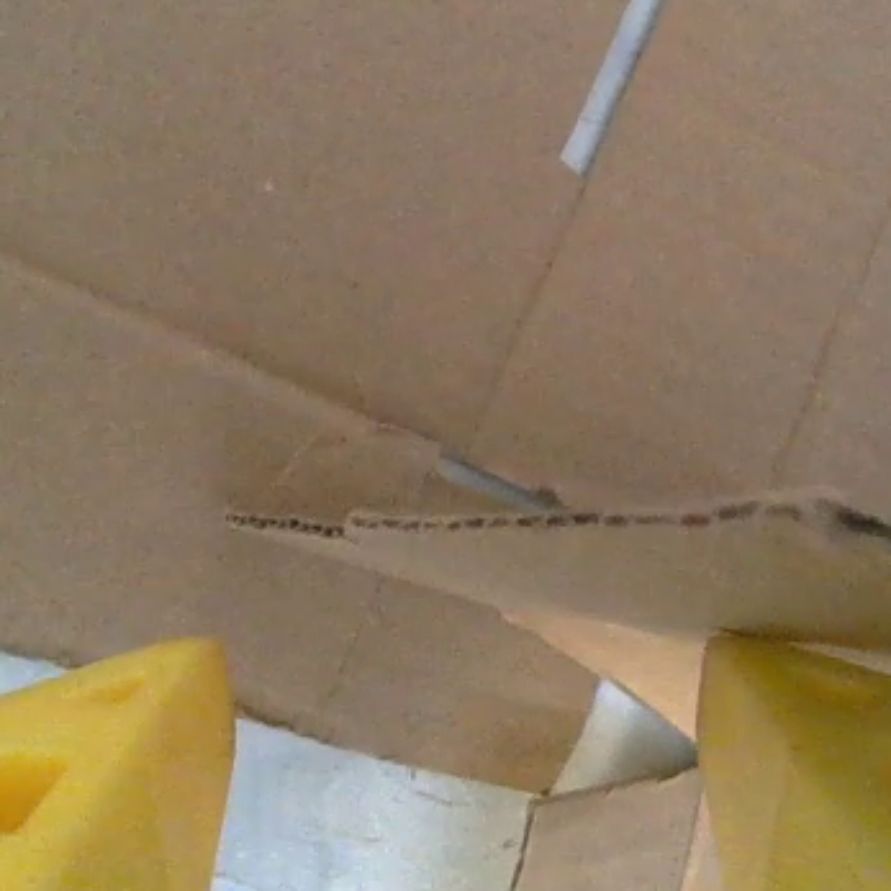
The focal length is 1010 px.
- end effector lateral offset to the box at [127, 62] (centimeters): left: 4
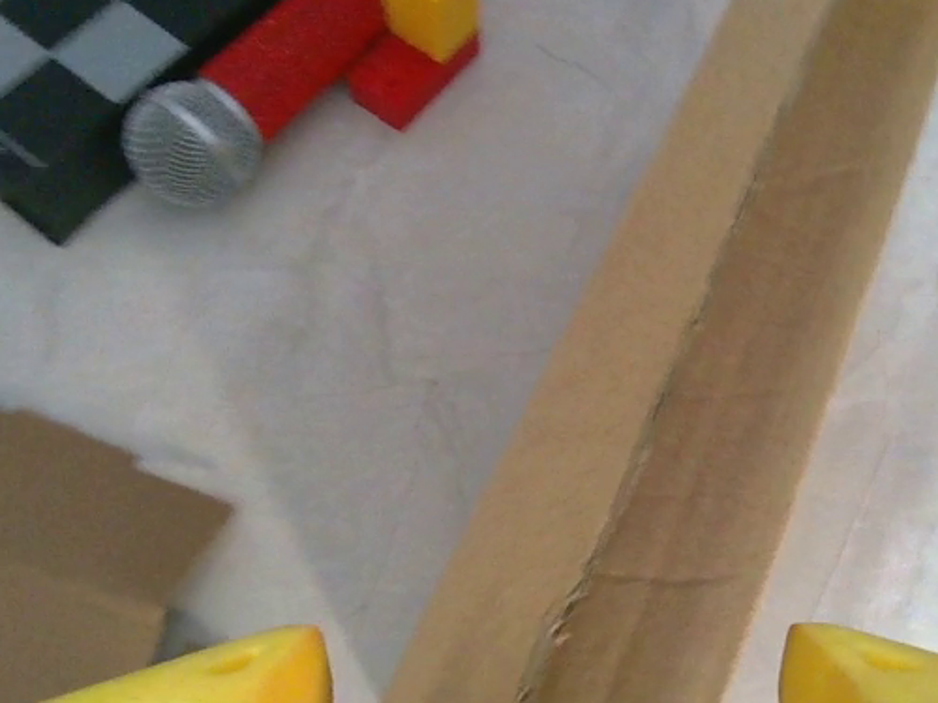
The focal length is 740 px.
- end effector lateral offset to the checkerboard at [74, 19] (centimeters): left: 21
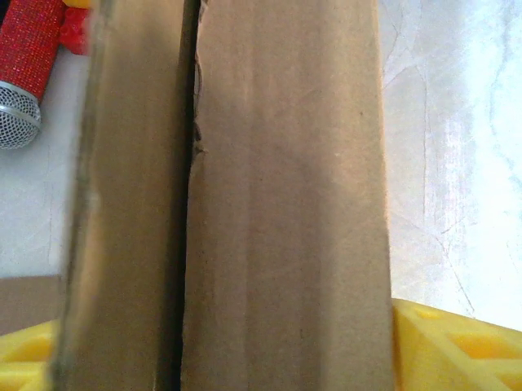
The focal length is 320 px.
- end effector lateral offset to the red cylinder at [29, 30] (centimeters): left: 18
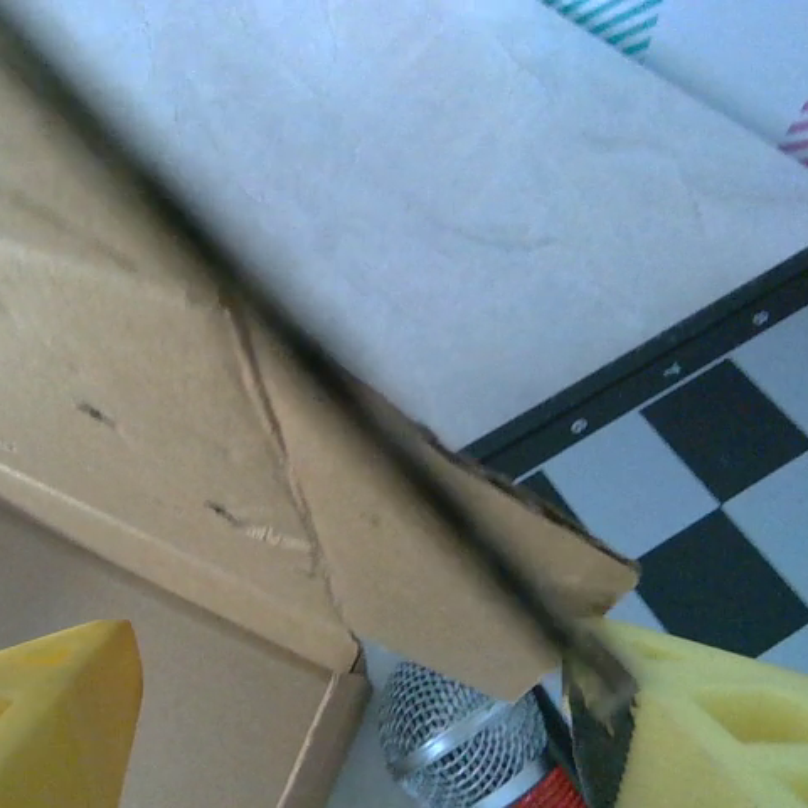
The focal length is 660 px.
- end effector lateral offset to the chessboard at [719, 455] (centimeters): right: 12
